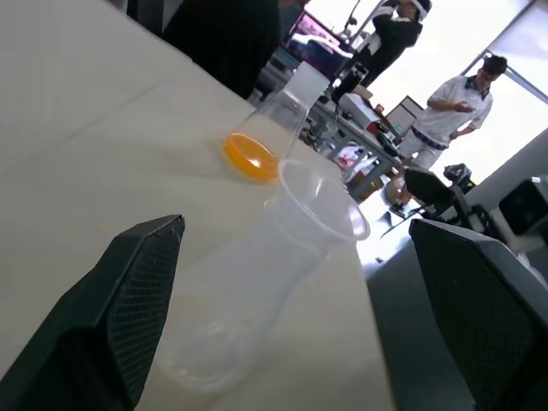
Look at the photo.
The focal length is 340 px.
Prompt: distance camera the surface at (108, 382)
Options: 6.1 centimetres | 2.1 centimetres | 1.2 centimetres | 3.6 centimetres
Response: 6.1 centimetres

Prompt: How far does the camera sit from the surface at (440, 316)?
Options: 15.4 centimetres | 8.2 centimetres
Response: 8.2 centimetres

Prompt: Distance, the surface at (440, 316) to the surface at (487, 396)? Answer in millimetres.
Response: 19 millimetres

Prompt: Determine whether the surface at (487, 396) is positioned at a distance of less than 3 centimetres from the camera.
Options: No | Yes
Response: No

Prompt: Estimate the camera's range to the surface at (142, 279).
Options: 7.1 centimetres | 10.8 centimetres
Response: 7.1 centimetres

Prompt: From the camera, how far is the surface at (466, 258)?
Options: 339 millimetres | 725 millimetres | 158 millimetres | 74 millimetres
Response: 74 millimetres

